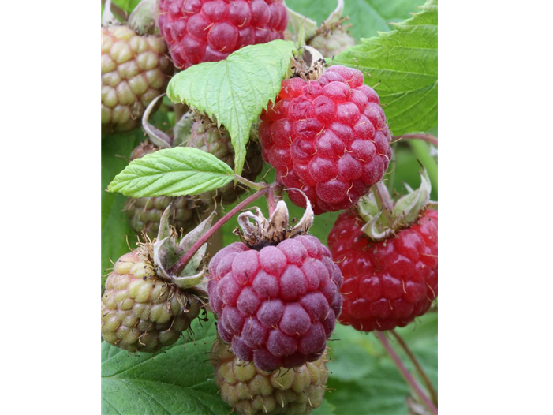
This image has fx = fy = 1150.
**Question:** What's the physical length of the thorny stem at (214, 230) in cm? Round it.
**Answer:** 2 cm

**Question:** How wide is the pink raspberry at (327, 139), so I know how far to open the claw in cm? Round it.
**Answer:** 2 cm

**Question:** So how far away from us is the pink raspberry at (327, 139) in this picture in cm? Round it.
**Answer:** 17 cm

